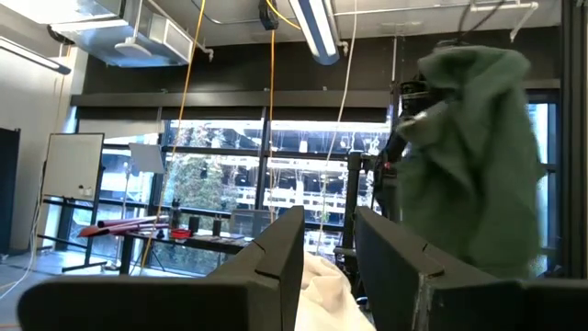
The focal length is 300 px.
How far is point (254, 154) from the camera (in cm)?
387.7
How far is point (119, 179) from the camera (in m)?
4.26
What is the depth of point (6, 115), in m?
3.95
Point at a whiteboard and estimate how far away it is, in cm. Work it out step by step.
Location: (74, 155)
Endpoints: (68, 197), (77, 134)
Size in pixels = sqrt((77 - 68)**2 + (197 - 134)**2) = 64 px
True size ~ 89.7 cm
Distance from the camera = focal length * true size / size in pixels = 300 * 89.7 / 64 = 420.5 cm
